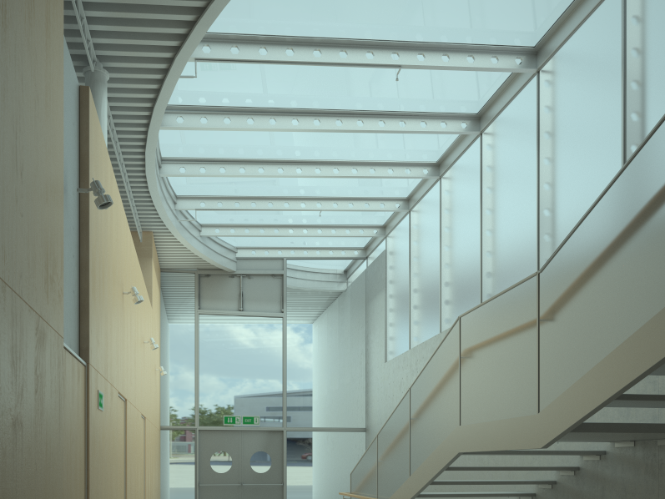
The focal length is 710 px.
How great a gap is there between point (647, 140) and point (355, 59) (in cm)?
518

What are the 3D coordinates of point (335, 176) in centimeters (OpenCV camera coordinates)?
(4, -110, 1220)

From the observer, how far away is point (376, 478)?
355 inches

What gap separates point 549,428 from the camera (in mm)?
4674

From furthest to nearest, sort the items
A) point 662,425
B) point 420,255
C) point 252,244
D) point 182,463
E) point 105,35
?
point 252,244 > point 182,463 > point 420,255 > point 105,35 > point 662,425

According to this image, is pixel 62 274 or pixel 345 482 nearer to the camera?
pixel 62 274

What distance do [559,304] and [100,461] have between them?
3.78 metres

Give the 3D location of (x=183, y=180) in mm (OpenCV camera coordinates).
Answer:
(-2461, -1069, 12632)

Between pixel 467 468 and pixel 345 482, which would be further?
pixel 345 482

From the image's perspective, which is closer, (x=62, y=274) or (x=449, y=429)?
(x=62, y=274)

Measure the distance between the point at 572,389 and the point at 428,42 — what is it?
5.51 m

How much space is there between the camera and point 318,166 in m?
12.2

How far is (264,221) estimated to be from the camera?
15.1 metres

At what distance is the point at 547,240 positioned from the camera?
8516 millimetres

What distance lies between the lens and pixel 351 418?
16.2 metres

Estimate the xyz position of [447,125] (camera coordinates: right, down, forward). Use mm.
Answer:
(1612, -1640, 10868)

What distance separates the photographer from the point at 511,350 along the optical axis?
17.9ft

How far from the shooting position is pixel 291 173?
39.6 ft

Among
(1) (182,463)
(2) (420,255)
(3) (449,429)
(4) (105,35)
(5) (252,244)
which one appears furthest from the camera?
(5) (252,244)

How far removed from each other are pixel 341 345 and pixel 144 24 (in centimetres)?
1036

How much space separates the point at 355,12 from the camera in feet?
27.4

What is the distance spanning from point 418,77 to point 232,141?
2.97 meters

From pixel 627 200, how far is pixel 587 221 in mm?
415
